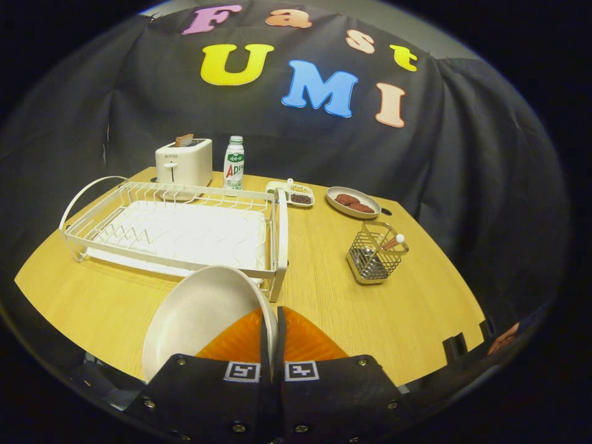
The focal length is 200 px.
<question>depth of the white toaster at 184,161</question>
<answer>Its depth is about 41.0 cm.</answer>
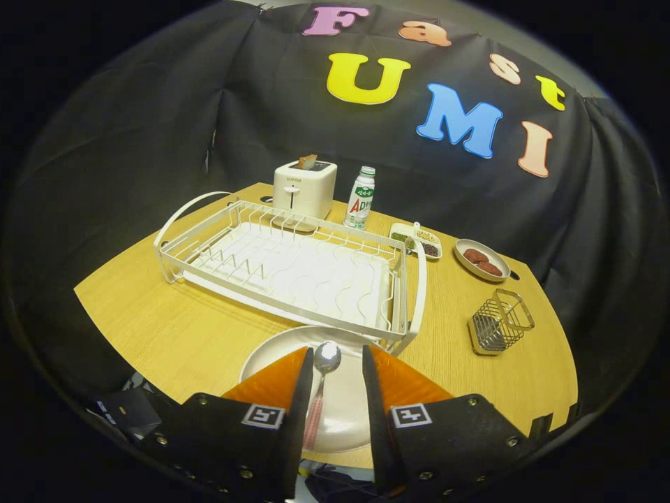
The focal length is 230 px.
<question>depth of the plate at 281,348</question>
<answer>Its depth is about 25.0 cm.</answer>
